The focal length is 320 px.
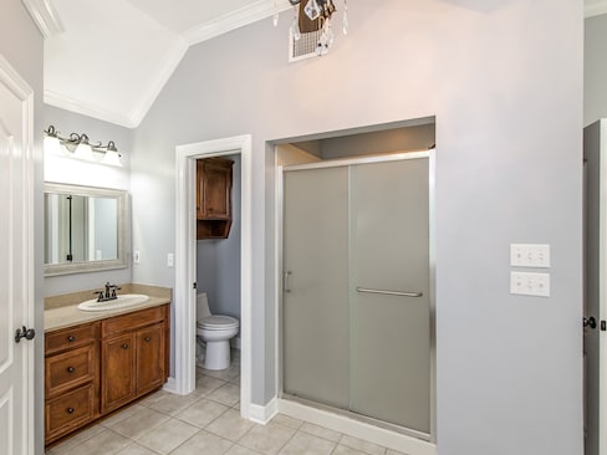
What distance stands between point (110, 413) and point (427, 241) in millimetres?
2709

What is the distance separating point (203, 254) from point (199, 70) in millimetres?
2191

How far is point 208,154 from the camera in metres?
2.68

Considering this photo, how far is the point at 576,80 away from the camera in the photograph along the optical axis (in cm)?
153

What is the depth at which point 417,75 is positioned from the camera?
6.14 feet

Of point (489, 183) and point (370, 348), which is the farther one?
point (370, 348)

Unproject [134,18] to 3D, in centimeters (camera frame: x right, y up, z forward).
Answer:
(-131, 164, 247)

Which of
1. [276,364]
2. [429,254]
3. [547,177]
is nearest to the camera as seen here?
[547,177]

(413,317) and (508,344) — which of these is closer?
(508,344)

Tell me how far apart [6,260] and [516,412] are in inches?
102

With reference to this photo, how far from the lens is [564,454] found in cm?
156

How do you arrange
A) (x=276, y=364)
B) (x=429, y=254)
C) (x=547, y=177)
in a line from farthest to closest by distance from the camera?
(x=276, y=364), (x=429, y=254), (x=547, y=177)

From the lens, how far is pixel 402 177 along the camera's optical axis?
84.0 inches

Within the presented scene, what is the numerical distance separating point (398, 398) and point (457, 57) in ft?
7.13

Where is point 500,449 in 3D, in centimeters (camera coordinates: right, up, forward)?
(106, -119, 168)

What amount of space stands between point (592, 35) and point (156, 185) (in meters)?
3.56

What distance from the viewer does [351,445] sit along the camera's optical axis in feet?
7.08

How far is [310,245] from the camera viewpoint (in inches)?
98.5

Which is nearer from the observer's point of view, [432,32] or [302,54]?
[432,32]

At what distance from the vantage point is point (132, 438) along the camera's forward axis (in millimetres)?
2230

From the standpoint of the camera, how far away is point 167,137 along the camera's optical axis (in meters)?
2.91

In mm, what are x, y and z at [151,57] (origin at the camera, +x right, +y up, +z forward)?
(-1344, 1503, 2805)

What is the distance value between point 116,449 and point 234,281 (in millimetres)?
1998
